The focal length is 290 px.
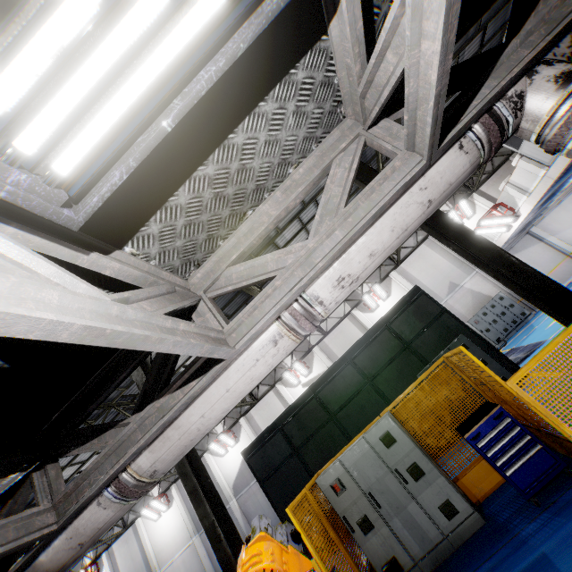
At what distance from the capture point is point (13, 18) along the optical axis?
2.63 ft

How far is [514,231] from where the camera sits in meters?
14.7

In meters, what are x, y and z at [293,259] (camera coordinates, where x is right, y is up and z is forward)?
(0.06, 0.20, 2.15)

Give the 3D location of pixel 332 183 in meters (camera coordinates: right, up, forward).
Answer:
(0.37, 0.81, 2.26)

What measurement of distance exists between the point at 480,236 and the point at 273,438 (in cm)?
1034

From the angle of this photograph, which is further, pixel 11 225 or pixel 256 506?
pixel 256 506

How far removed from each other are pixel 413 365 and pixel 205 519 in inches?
320

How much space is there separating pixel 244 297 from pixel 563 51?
38.6 ft

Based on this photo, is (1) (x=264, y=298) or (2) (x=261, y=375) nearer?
(1) (x=264, y=298)

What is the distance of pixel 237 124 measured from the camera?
5.95 feet

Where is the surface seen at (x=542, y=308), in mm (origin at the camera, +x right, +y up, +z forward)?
(4822, -428, 5367)

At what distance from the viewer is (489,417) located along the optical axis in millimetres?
4738

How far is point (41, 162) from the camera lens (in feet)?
3.52

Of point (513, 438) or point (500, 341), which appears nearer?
point (513, 438)

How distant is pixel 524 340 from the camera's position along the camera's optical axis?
45.4 ft

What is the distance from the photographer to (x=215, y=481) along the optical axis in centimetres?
2180

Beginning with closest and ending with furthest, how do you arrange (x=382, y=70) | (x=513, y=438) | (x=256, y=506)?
(x=382, y=70)
(x=513, y=438)
(x=256, y=506)

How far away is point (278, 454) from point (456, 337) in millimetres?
8189

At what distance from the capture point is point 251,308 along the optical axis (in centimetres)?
218

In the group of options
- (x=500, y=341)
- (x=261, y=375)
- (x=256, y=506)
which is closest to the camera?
(x=261, y=375)

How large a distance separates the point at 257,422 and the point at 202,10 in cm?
2390

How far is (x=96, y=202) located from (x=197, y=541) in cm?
2781

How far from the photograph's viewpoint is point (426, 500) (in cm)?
525
